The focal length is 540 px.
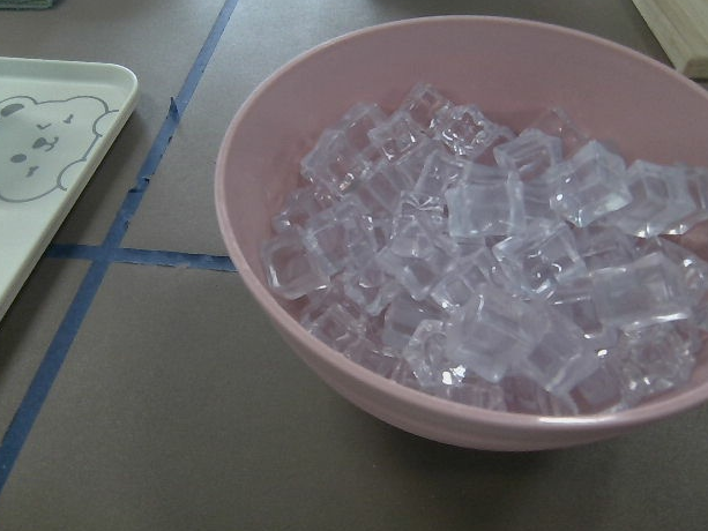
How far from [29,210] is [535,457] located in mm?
297

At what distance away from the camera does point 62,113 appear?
1.200 feet

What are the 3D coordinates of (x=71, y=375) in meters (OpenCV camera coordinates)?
(-0.130, 0.051, 0.247)

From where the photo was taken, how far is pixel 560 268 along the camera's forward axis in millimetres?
201

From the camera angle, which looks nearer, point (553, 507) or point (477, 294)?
point (477, 294)

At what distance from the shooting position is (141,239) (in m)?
0.298

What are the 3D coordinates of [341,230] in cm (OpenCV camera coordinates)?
(-0.5, -1.4, 21.8)

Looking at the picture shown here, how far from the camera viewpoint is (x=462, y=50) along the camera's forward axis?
0.258 meters

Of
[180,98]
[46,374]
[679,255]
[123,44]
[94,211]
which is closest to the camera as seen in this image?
[679,255]

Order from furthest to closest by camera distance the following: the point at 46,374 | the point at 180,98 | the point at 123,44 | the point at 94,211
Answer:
the point at 123,44 → the point at 180,98 → the point at 94,211 → the point at 46,374

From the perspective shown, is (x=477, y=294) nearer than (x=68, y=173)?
Yes

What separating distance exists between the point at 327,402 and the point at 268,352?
38 mm

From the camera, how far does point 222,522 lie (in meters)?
0.208

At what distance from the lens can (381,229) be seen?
0.222m

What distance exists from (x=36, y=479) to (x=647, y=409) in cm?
22.6

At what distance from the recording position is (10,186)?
0.322 meters

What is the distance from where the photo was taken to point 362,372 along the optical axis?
0.141m

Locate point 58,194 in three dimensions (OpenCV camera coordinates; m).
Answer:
(-0.174, -0.042, 0.317)

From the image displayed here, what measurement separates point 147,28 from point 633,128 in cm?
37.9

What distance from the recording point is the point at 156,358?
0.829 ft

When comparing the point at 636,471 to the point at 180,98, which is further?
the point at 180,98

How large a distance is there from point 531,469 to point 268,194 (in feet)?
0.516

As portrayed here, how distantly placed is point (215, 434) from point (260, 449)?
0.069 ft
